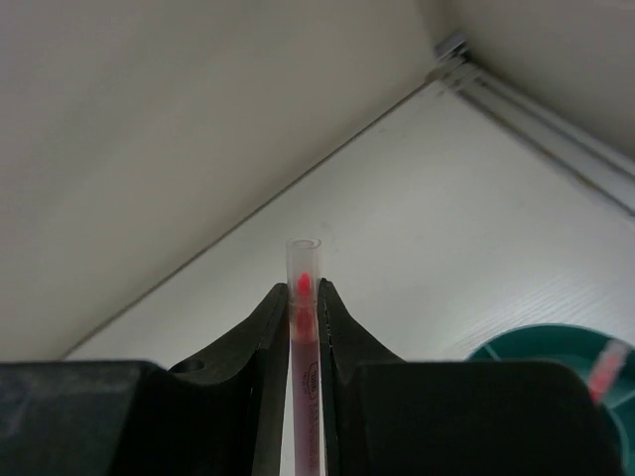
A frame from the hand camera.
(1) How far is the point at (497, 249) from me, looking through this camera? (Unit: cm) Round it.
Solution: That's 42 cm.
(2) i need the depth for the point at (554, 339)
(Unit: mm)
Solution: Close to 289 mm.
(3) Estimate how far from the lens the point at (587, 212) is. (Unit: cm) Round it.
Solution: 39 cm from the camera.
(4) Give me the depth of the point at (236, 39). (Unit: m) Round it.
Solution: Estimated at 0.49 m.
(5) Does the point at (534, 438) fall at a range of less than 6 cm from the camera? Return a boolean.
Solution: True
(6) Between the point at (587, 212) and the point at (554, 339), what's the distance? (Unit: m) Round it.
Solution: approx 0.17 m
